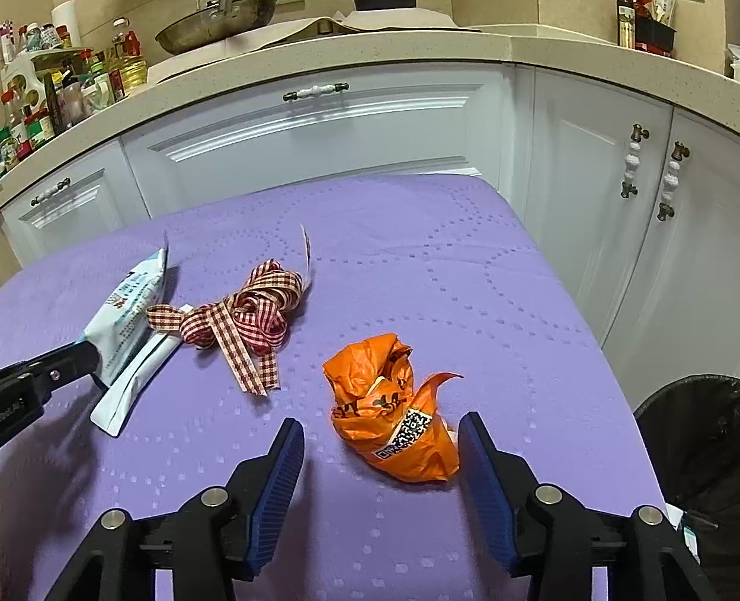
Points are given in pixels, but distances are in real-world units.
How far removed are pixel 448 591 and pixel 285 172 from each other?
71.6 cm

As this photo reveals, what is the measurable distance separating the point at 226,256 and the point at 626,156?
0.555 metres

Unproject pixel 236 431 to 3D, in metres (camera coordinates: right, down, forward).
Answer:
(-0.061, 0.058, 0.150)

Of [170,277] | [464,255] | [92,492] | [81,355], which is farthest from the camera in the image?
[170,277]

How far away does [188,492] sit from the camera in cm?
12.7

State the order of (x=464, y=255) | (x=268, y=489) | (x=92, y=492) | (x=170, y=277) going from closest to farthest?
1. (x=268, y=489)
2. (x=92, y=492)
3. (x=464, y=255)
4. (x=170, y=277)

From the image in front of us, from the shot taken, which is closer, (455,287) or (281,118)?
(455,287)

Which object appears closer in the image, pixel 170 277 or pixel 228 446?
pixel 228 446

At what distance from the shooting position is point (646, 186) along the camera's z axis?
399 millimetres

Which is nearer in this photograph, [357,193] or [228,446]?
[228,446]

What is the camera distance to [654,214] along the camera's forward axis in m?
0.398

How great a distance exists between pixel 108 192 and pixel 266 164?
34.8cm

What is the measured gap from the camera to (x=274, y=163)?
666 millimetres

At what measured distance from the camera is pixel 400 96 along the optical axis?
636mm

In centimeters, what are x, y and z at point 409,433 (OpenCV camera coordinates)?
(1.2, 4.1, 10.6)

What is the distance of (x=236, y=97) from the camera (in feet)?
1.863

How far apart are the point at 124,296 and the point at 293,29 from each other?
630 millimetres

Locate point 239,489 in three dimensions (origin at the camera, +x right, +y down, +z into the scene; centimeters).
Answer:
(-3.3, 4.6, 7.8)

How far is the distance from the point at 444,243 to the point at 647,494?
0.199 m

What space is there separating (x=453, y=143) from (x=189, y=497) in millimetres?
772

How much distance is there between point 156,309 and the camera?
0.197m

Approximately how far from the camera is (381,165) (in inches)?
28.18

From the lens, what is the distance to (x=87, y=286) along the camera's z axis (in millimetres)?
292
